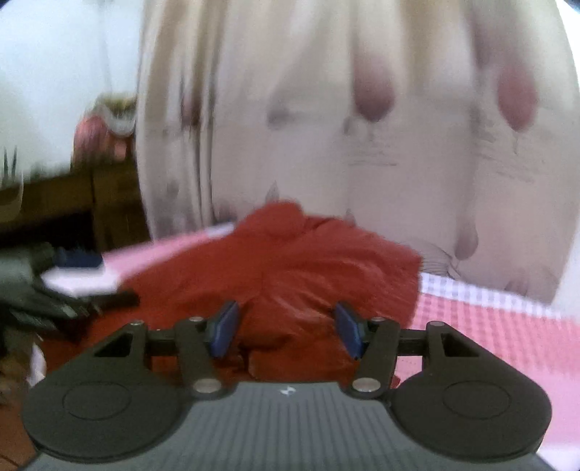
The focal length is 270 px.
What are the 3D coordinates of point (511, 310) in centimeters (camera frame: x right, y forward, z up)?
(39.8, 36.1, -11.1)

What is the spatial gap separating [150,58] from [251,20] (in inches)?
22.83

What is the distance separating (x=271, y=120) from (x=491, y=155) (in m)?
0.495

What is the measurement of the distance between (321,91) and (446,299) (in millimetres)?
494

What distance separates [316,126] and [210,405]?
59.5 centimetres

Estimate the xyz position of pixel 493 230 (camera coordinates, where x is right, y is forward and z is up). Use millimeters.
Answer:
(350, 375, 33)

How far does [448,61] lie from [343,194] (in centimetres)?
35.0

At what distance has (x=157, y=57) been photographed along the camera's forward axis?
2.619ft

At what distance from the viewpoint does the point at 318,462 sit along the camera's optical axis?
0.121 feet

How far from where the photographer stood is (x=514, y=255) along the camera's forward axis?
36.0cm

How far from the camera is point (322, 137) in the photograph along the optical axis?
55.5cm

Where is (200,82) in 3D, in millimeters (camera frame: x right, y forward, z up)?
(-267, 658, 491)

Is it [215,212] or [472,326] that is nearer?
[472,326]

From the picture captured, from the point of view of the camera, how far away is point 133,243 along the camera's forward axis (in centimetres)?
102.0

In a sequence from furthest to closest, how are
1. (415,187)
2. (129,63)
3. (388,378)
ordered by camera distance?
(129,63)
(415,187)
(388,378)

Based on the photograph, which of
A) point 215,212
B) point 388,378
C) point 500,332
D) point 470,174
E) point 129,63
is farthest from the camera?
point 129,63

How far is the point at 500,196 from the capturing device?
13.62 inches

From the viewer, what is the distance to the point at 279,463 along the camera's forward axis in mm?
37

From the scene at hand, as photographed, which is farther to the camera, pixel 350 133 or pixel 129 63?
pixel 129 63

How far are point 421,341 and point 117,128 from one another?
1228 mm

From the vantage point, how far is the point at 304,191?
638 millimetres

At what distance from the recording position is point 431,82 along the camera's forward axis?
0.351m

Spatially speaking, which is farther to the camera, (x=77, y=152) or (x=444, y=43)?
(x=77, y=152)
